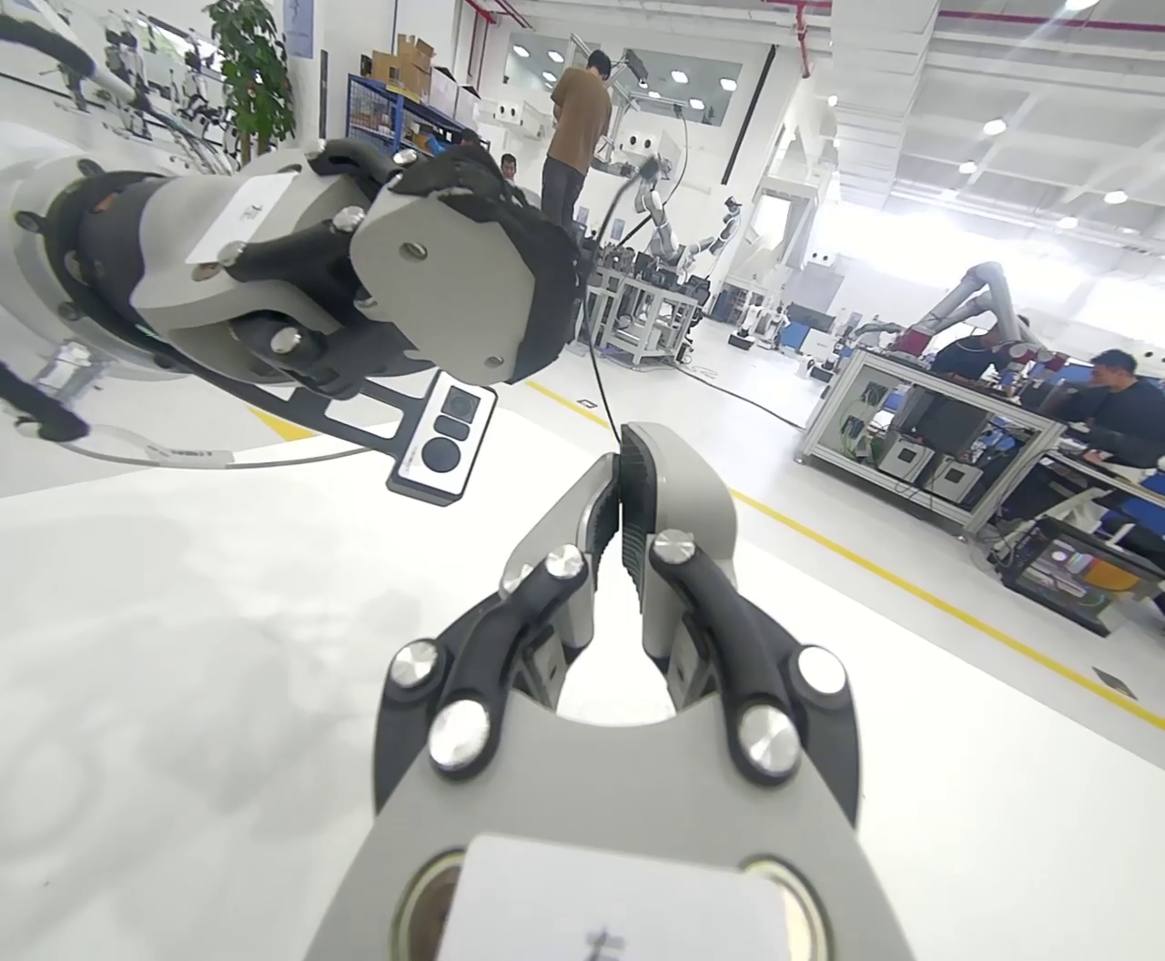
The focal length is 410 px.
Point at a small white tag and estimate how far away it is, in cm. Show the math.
Location: (528, 899)
Edges: (454, 898), (781, 898)
Apparent span = 781 - 454 = 327 px
Actual span ~ 3.6 cm
Depth = focal length * actual span / apparent span = 410 * 3.6 / 327 = 4.5 cm
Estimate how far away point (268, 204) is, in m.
0.121
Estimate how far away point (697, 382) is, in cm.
449.7
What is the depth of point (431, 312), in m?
0.110
